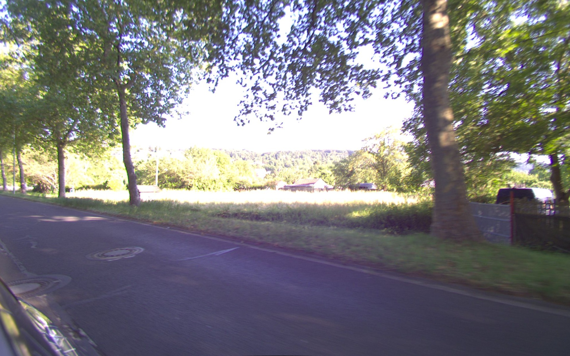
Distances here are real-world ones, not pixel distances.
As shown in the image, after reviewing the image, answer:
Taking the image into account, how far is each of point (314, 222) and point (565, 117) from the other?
11.4m

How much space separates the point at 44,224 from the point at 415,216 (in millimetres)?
15508

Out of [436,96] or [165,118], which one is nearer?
[436,96]

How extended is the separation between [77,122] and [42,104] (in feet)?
19.7

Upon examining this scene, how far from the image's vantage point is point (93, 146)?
88.1 ft

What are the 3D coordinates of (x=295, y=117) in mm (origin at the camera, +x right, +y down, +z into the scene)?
(635, -2469, 12521)

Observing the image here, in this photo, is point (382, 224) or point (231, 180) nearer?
point (382, 224)

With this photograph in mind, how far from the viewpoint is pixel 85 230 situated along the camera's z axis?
8.64m

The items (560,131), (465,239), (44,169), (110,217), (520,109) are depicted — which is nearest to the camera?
(560,131)

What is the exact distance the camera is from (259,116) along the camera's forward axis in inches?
416

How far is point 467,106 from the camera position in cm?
1288

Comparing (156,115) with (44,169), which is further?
(44,169)

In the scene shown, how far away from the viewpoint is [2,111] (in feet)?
69.7

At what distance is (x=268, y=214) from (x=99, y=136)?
50.7 feet

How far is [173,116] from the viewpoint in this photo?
1905 cm

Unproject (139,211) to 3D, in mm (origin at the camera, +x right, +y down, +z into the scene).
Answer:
(-5904, 1423, 12401)

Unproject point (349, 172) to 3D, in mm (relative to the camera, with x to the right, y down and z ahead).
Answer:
(12348, -769, 52843)

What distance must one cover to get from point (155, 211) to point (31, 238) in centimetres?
535

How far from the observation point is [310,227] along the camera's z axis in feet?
51.5

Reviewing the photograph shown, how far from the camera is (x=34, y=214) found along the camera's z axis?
13323 millimetres

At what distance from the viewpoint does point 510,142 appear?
9.96 m

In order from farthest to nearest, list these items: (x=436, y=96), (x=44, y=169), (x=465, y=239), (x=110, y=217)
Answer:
(x=44, y=169) → (x=465, y=239) → (x=110, y=217) → (x=436, y=96)

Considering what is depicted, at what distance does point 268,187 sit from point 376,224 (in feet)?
142
